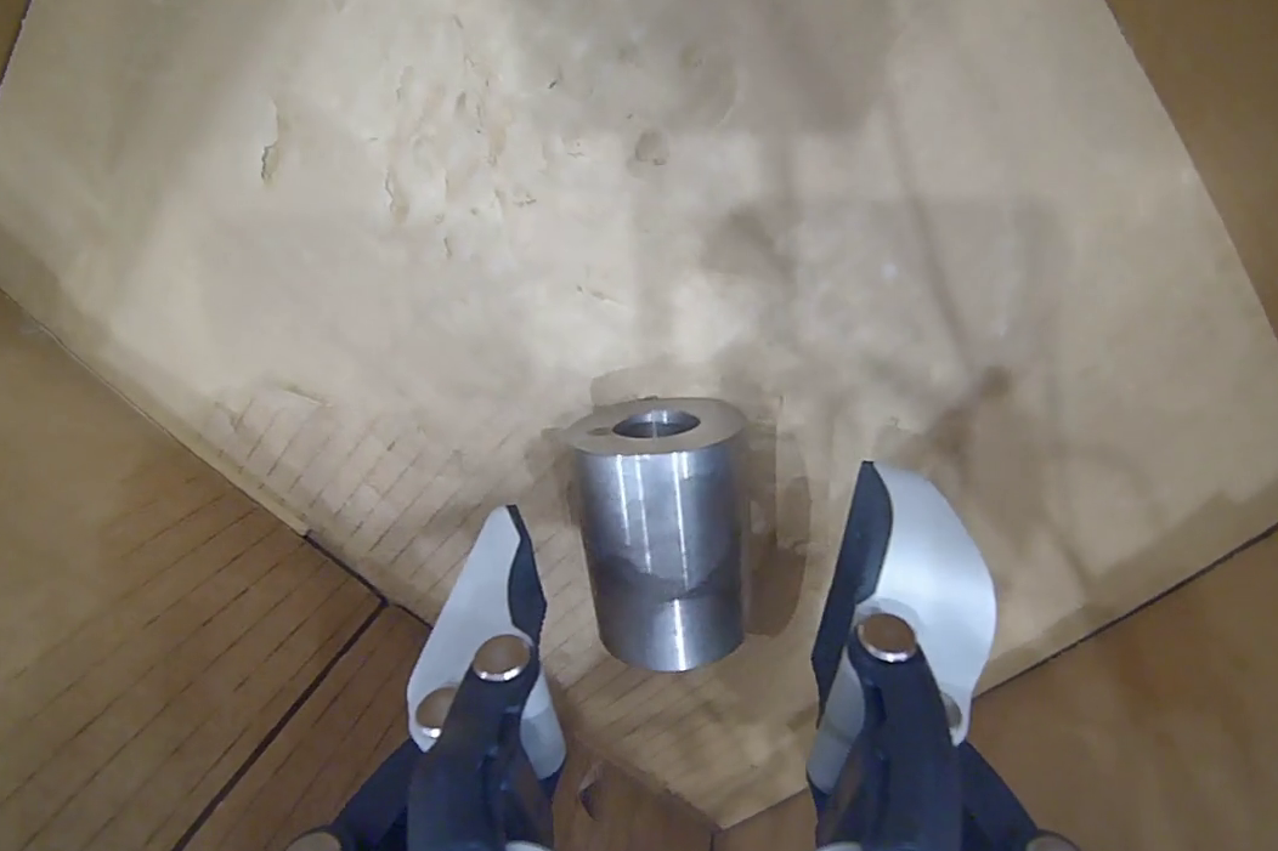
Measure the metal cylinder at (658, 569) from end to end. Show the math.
Real span ≈ 5.7 cm
Edges: (657, 400), (660, 670)
Apparent span = √((660 - 657)² + (670 - 400)²) = 270 px
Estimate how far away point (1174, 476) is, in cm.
13.5
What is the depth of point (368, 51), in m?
0.107
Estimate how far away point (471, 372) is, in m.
0.137
